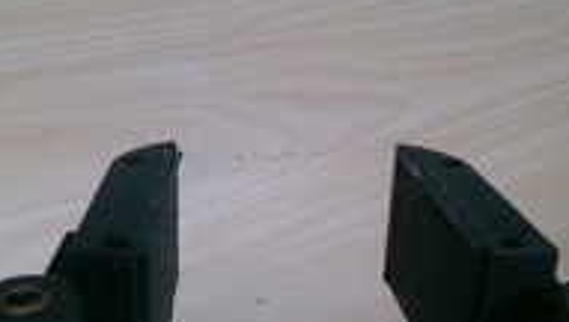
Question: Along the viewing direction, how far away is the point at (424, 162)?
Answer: Approx. 0.107 m.

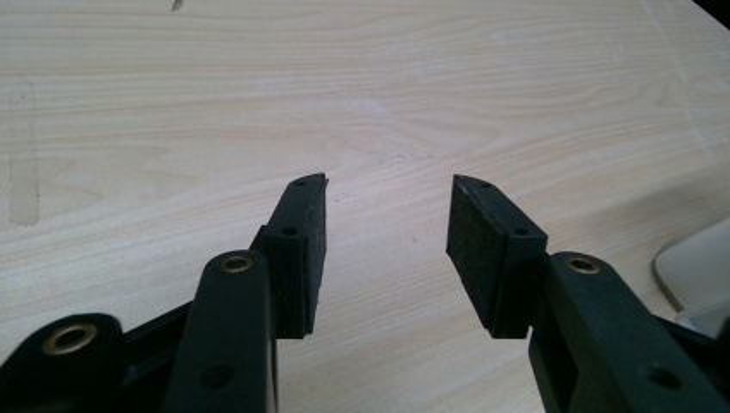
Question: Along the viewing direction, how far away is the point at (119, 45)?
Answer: Approx. 0.215 m.

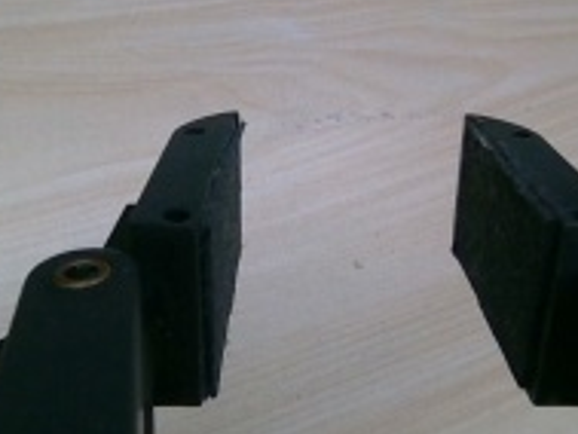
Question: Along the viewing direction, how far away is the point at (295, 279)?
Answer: Approx. 0.196 m.

